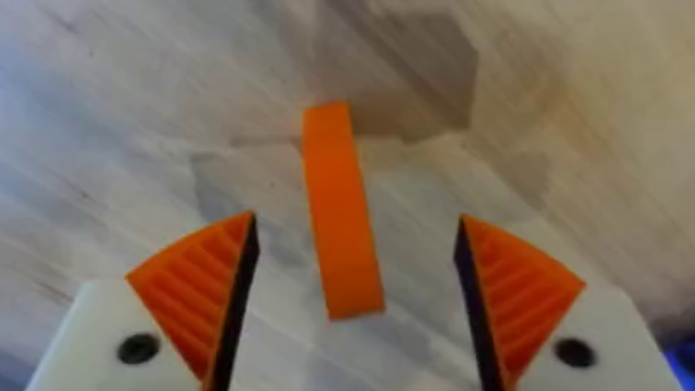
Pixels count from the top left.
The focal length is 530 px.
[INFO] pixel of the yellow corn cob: not in the image
